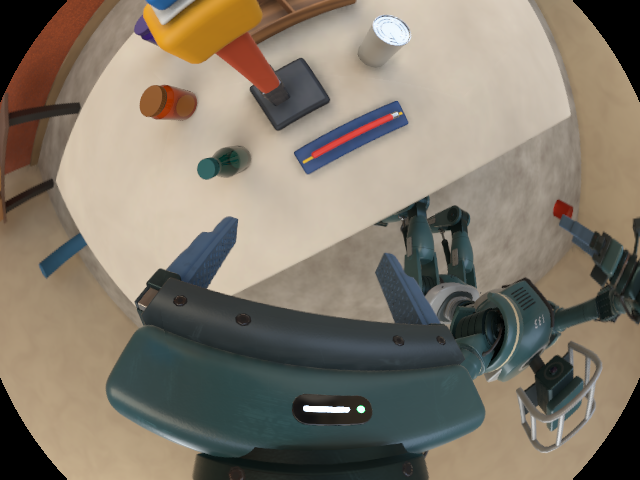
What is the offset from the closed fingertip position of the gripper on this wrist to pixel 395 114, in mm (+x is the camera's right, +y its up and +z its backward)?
(163, 266, -210)

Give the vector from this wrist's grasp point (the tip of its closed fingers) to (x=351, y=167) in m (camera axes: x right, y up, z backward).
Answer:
(0.076, 0.165, -0.288)

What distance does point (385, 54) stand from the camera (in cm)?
26.1

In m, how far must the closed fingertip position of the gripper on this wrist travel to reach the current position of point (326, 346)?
0.101

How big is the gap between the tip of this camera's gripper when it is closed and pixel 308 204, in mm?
337

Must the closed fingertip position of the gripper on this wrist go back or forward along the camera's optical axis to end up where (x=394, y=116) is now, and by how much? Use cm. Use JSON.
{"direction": "forward", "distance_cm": 21.2}

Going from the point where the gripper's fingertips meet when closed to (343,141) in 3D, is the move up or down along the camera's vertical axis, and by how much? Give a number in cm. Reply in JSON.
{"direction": "up", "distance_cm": 20.5}

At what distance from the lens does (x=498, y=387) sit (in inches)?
51.66

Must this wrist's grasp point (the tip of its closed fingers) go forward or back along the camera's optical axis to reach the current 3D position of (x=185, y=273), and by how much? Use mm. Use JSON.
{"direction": "back", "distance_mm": 75}

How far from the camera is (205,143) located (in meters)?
0.398

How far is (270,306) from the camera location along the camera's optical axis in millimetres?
63

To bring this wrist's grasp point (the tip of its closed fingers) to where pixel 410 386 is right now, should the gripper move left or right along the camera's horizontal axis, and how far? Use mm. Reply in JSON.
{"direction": "right", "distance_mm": 32}

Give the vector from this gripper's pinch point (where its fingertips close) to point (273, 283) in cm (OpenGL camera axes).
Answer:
(-35.5, -33.3, -143.1)

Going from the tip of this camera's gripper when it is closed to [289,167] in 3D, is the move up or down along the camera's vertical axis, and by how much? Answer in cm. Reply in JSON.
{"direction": "up", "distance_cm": 16.4}

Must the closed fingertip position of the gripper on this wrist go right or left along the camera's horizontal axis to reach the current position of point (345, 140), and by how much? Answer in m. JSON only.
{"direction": "right", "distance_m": 0.058}

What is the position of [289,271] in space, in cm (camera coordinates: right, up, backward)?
(-22.6, -23.4, -153.5)

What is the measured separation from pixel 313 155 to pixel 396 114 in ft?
0.650

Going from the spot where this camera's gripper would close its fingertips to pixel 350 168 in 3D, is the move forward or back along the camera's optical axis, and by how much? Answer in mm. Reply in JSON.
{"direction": "forward", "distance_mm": 289}
